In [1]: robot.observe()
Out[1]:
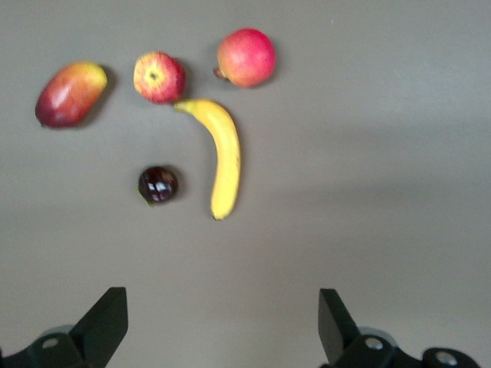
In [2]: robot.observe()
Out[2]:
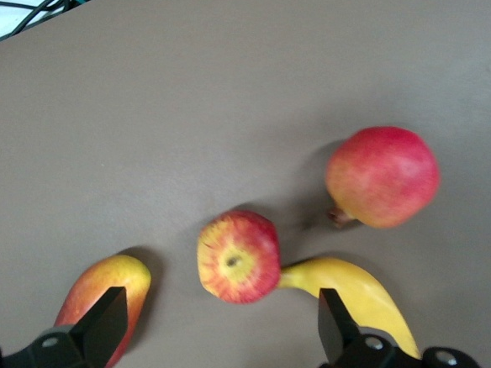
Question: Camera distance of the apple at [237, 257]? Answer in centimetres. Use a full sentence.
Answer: The range from the camera to the apple at [237, 257] is 23.6 cm.

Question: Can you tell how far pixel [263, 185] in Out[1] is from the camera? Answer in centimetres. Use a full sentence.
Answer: Pixel [263, 185] in Out[1] has a depth from the camera of 52.3 cm.

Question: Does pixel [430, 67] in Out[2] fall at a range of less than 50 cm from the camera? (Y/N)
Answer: Y.

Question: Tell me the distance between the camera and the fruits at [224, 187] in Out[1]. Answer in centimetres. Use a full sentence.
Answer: Measured from the camera, the fruits at [224, 187] in Out[1] is 49.4 cm away.

